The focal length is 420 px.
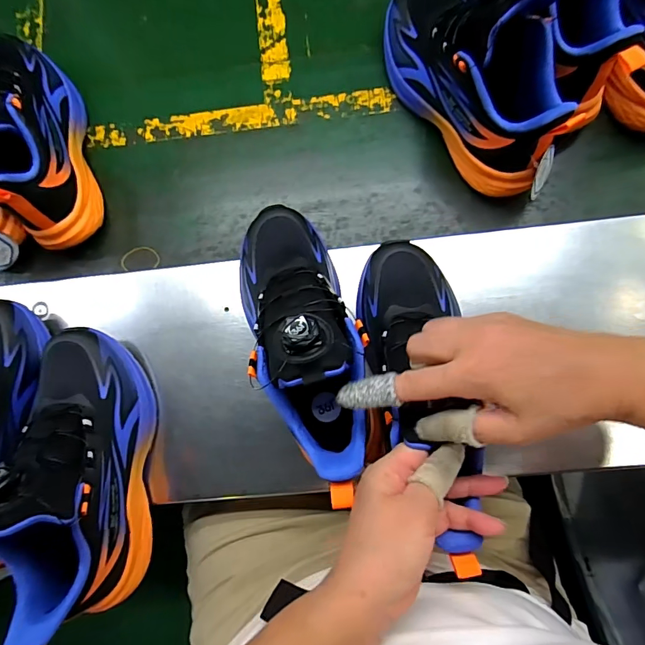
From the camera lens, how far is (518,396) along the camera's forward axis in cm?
23.8

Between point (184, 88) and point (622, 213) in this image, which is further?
point (184, 88)

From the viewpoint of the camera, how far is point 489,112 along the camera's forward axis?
37.2 cm

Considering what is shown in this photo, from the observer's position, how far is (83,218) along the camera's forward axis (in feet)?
1.45

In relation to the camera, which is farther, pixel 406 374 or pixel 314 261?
pixel 314 261

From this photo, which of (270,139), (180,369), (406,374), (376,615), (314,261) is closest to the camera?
(376,615)

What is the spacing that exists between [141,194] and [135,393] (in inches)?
9.31

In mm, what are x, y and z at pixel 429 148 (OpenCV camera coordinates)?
(118, -190, 470)

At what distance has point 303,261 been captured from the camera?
0.37 metres

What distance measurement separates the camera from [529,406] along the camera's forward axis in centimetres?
23.7

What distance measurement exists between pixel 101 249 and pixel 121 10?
305mm

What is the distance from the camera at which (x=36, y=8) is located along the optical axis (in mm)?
529

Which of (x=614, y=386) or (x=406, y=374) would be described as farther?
(x=406, y=374)

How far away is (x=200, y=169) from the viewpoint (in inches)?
19.09

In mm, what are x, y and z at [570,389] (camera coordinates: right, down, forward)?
(134, 37, 228)

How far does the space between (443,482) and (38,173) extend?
1.433ft

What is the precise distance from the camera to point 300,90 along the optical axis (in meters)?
0.49

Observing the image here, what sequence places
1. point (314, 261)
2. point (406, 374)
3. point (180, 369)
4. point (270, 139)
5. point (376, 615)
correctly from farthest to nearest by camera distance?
point (270, 139), point (180, 369), point (314, 261), point (406, 374), point (376, 615)

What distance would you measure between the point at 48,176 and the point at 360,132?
0.32 meters

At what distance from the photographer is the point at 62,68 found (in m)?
0.49

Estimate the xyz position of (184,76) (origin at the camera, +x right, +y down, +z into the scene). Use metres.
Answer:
(-0.163, -0.290, 0.504)

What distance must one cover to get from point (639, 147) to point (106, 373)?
590 millimetres

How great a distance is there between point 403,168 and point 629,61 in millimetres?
204
